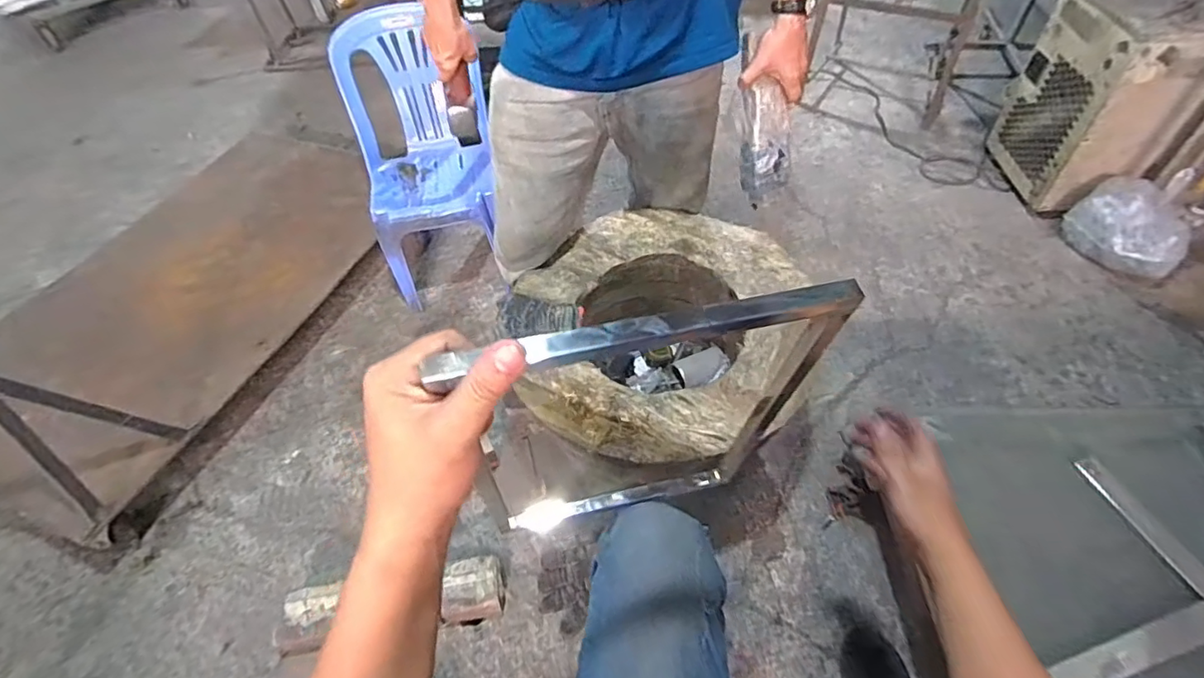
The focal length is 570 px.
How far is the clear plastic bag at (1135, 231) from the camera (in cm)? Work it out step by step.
Opposite edges: (1060, 227), (1190, 227)
True size ≈ 33.2 cm
Apparent size = 1190 - 1060 = 130 px
Depth = focal length · true size / apparent size = 570 · 33.2 / 130 = 145.6 cm
